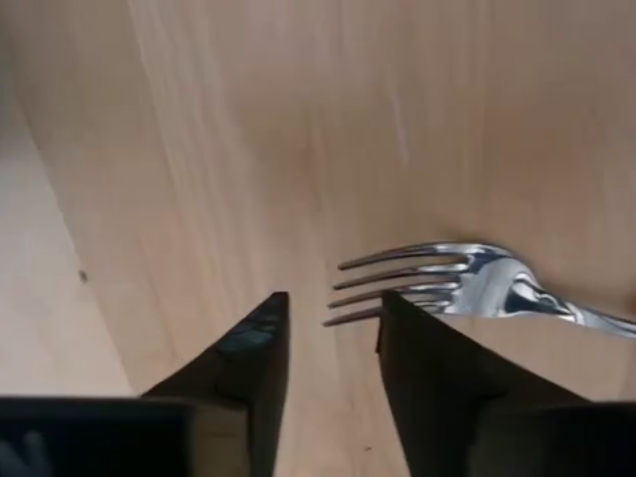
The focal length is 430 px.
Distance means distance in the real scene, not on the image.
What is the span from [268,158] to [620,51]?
0.291ft

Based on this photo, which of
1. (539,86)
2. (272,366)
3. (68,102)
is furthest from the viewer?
(68,102)

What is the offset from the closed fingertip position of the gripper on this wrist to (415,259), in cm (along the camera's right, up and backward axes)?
(2.6, 1.4, -2.2)

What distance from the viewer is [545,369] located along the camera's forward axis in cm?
14.2

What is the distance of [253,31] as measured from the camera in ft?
0.36

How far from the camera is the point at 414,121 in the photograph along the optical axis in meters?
0.12

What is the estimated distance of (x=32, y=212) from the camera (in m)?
0.15

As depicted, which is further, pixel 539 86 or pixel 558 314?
pixel 558 314

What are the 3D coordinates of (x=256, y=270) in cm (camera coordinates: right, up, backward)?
(-2.1, -1.1, -14.3)

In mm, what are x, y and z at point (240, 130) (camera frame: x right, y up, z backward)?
(-22, 31, -123)

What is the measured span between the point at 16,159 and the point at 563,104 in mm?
165

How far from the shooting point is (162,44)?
11.5 centimetres

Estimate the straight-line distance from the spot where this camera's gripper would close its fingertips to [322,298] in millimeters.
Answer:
34

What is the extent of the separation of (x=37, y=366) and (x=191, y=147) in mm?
136

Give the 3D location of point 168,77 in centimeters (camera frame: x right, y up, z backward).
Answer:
(-4.2, 4.6, -11.9)

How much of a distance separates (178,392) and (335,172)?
0.08 meters

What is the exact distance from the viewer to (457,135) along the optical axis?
0.12 m

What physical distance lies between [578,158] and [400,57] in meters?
0.05

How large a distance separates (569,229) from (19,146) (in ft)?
0.56

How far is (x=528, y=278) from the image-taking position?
0.422ft

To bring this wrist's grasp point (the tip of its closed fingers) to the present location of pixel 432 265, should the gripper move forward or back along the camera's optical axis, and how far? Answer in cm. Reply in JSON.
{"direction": "forward", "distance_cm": 2.2}

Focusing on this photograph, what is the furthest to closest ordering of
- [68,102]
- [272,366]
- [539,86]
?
1. [68,102]
2. [539,86]
3. [272,366]

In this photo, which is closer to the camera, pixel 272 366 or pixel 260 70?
pixel 272 366

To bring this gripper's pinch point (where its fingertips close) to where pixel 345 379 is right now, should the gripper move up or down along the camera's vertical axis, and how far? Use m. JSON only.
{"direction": "down", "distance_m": 0.031}

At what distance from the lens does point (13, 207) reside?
0.483ft

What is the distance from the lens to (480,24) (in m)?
0.10
